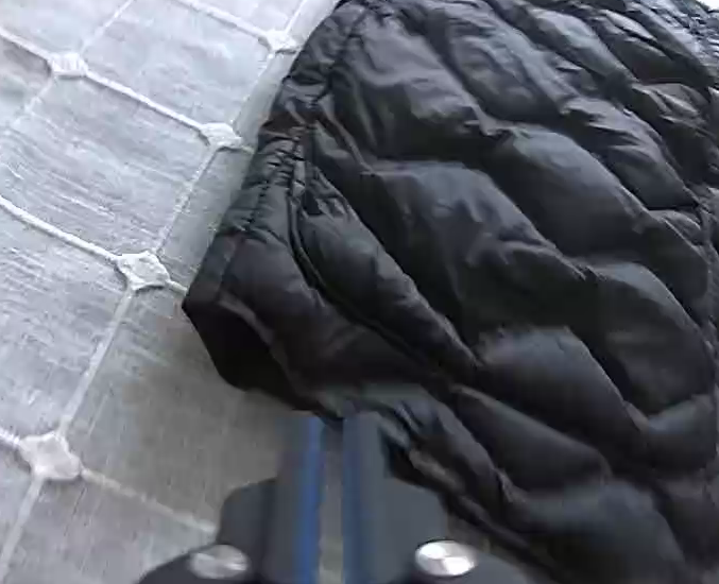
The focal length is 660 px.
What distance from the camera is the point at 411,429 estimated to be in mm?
189

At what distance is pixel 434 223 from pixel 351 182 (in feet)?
0.106

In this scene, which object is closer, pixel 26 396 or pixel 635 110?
pixel 26 396

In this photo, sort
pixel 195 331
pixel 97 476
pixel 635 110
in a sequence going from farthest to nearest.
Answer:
pixel 635 110
pixel 195 331
pixel 97 476

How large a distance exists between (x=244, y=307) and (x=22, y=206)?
0.079m

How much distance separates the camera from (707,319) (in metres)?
0.262

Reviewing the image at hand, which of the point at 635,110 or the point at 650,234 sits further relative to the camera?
the point at 635,110

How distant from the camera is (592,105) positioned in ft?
0.983

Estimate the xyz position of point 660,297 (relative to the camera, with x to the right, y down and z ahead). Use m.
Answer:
(0.121, 0.003, 0.243)

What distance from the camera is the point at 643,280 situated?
244 millimetres

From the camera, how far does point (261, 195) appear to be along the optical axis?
0.210 m

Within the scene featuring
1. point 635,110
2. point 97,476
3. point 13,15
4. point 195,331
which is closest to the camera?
point 97,476

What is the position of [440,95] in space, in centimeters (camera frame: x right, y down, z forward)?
(3.4, -8.2, 26.1)

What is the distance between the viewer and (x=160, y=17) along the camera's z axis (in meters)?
0.255

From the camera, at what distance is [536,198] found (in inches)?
9.94

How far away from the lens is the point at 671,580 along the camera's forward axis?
0.191 m

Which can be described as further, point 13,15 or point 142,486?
point 13,15

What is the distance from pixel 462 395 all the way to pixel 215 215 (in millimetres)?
102

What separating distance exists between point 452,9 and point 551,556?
245 millimetres

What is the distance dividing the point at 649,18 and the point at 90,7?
363mm

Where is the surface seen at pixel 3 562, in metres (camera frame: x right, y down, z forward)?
(-0.084, 0.065, 0.130)

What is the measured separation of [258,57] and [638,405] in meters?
0.209

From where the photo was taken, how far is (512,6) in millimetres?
317
